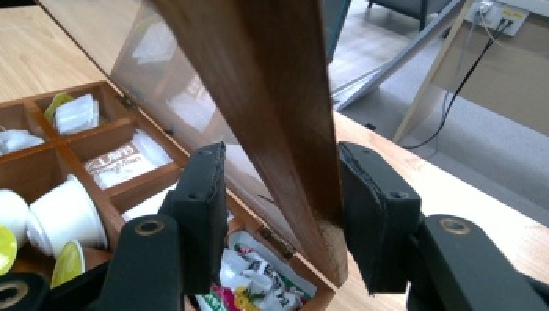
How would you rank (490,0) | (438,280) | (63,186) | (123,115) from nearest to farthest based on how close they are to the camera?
(438,280) → (63,186) → (123,115) → (490,0)

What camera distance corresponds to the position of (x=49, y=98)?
0.864ft

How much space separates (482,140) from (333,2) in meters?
1.14

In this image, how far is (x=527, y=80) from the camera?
4.166 ft

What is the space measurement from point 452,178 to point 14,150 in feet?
1.33

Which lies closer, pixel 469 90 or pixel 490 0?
pixel 490 0

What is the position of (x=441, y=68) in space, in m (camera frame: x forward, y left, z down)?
(1.422, -0.678, -0.355)

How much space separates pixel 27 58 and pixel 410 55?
1.72 meters

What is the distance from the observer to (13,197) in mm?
196

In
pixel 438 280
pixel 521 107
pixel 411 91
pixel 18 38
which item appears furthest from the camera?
pixel 411 91

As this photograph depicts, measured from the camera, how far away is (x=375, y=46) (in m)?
2.68

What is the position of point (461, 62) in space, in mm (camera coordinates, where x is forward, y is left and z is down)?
(1362, -727, -364)

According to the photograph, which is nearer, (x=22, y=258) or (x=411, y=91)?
(x=22, y=258)

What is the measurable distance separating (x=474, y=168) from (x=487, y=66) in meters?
0.57

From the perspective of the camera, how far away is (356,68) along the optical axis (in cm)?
226.1

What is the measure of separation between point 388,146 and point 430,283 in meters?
0.35

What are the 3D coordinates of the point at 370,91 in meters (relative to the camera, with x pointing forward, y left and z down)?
(1.975, -0.546, -0.363)

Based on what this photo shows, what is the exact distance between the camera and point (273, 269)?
19.3 cm

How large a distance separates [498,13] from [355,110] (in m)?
0.75

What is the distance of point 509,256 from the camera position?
0.31 m

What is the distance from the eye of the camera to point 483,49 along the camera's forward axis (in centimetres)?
129.8

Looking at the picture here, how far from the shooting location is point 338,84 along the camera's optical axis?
203.0 cm

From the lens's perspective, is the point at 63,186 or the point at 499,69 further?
the point at 499,69
